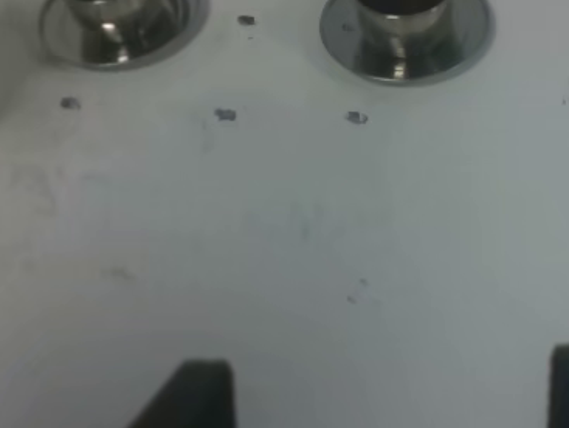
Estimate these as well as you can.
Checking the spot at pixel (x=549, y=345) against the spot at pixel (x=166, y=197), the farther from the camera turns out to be the spot at pixel (x=166, y=197).
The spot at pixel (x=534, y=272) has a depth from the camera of 41.5 centimetres.
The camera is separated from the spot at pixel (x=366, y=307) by 41.6 centimetres.
